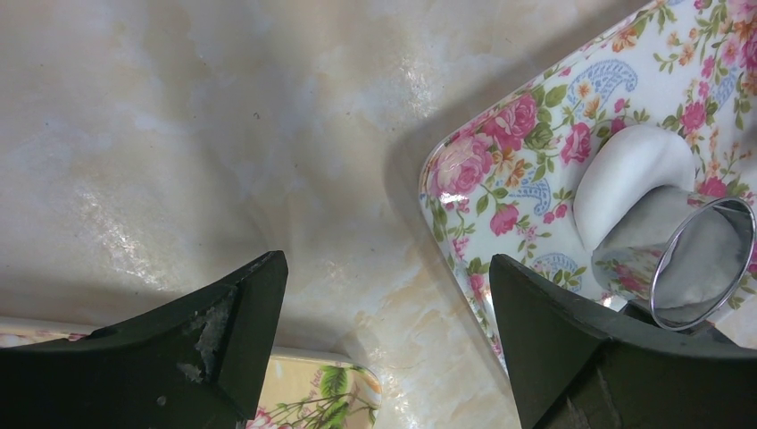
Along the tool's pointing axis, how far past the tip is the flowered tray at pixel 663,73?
97 mm.
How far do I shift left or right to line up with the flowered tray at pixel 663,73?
Right 140 mm.
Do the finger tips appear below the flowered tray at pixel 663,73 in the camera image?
Yes.
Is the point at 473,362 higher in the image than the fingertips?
No.
